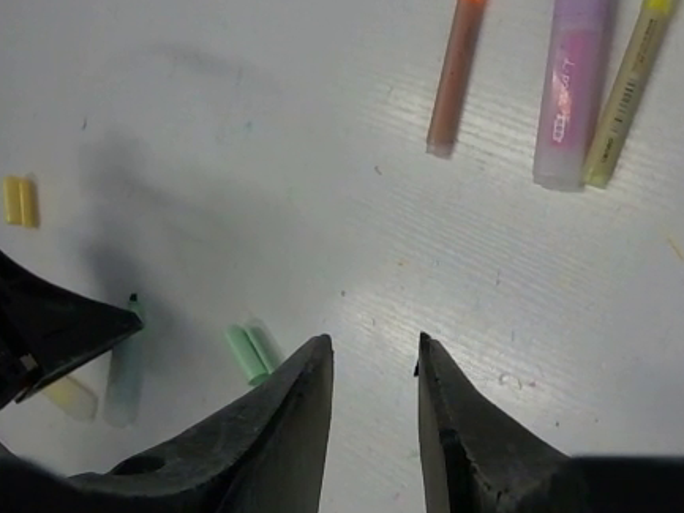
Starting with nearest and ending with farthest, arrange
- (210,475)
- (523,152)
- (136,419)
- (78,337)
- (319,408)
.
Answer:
(210,475) < (319,408) < (523,152) < (78,337) < (136,419)

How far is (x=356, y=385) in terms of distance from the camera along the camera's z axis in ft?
1.209

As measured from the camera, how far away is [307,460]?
0.113m

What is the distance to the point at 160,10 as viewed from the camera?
46.2 centimetres

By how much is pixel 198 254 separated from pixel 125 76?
15.4 cm

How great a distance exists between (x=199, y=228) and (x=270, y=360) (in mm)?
108

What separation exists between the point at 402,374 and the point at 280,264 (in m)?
0.108

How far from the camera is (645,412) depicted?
277 millimetres

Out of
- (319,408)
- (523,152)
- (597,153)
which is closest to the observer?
(319,408)

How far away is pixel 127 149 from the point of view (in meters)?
0.483

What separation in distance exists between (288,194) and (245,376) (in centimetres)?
11.7

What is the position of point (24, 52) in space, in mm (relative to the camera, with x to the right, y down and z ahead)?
(-272, -175, 559)

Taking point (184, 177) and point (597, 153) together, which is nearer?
point (597, 153)

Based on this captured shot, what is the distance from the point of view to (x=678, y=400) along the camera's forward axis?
0.881 ft

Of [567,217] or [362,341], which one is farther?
[362,341]

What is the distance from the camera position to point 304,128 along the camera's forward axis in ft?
1.274

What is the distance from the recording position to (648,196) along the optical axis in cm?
27.6

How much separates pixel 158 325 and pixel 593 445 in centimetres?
31.4

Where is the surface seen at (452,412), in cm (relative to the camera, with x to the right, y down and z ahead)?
(1.7, 2.4, 9.5)

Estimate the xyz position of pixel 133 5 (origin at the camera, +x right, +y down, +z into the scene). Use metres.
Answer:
(-0.154, -0.186, 0.478)

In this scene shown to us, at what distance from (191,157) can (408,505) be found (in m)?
0.272

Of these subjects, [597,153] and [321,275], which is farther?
[321,275]

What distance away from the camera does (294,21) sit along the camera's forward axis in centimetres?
39.2
